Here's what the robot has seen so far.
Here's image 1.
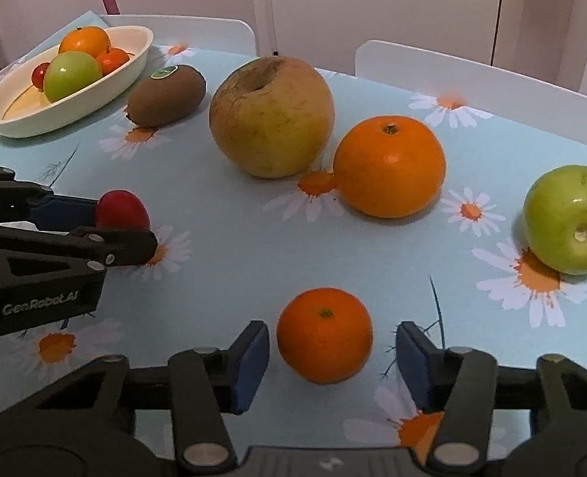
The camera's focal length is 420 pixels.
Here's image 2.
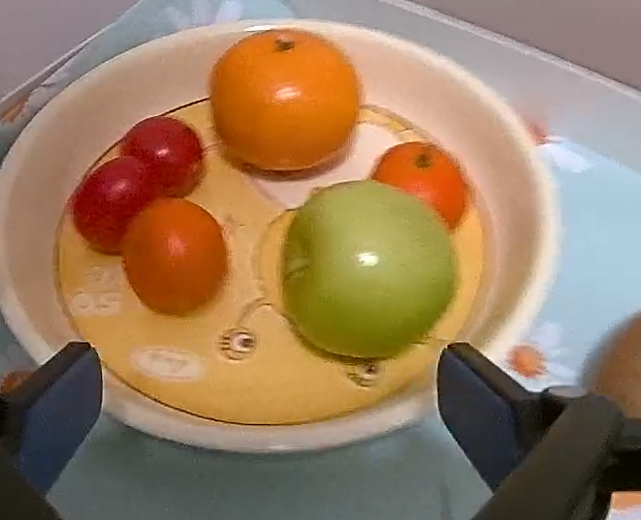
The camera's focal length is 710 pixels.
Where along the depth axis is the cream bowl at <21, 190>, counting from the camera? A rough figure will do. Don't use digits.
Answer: Twenty-five centimetres
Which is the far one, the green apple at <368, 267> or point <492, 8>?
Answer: Point <492, 8>
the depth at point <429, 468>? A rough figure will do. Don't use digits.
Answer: Twenty-two centimetres
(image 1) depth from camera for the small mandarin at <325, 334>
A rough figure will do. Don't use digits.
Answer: Thirteen centimetres
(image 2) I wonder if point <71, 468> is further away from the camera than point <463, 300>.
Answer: No
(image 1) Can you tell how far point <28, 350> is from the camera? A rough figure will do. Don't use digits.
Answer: Eighteen centimetres
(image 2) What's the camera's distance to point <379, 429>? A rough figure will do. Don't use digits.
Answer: Nineteen centimetres
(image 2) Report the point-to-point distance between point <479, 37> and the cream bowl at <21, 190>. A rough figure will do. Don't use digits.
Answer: Twenty centimetres
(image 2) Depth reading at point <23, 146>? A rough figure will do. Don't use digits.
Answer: Twenty-six centimetres
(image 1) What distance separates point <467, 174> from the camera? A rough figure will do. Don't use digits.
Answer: Twenty-four centimetres
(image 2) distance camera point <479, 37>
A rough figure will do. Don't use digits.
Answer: Thirty centimetres
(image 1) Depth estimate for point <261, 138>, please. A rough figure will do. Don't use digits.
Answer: Twenty-two centimetres
